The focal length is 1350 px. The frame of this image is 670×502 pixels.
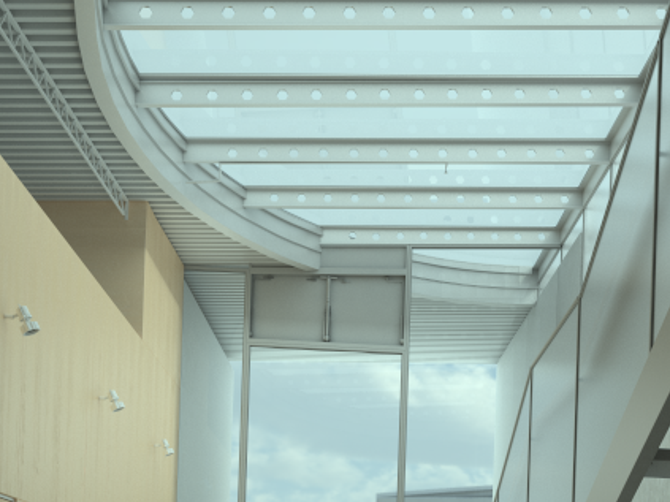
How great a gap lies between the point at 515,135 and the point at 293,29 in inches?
150

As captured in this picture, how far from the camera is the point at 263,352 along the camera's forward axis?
56.9ft

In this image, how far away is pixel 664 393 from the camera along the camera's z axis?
3.76 meters

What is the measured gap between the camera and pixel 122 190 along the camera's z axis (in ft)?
47.5

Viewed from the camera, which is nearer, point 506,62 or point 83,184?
point 506,62

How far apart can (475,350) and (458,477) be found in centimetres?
163

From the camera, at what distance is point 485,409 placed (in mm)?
17131

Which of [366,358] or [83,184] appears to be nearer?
[83,184]

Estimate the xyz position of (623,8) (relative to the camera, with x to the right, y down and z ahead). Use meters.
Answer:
(2.25, -1.82, 11.12)

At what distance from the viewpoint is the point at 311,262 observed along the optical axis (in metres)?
17.5

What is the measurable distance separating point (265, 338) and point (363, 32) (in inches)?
253

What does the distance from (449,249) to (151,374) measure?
180 inches

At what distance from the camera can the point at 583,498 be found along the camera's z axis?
5.12 metres

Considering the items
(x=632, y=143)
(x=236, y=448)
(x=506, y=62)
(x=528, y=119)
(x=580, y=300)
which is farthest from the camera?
(x=236, y=448)

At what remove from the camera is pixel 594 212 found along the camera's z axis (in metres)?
15.2

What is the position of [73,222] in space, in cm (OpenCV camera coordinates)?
(-264, -22, 1471)

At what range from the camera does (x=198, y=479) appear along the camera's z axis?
55.6 feet

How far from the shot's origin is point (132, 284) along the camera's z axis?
1454 centimetres

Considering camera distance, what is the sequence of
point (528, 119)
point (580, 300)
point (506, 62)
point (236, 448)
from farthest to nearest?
point (236, 448)
point (528, 119)
point (506, 62)
point (580, 300)

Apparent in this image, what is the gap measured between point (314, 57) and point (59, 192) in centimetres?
351

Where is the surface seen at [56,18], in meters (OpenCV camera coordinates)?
(-1.87, -1.49, 10.26)

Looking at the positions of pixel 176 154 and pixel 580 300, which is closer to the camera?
pixel 580 300

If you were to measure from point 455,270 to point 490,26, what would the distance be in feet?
22.4
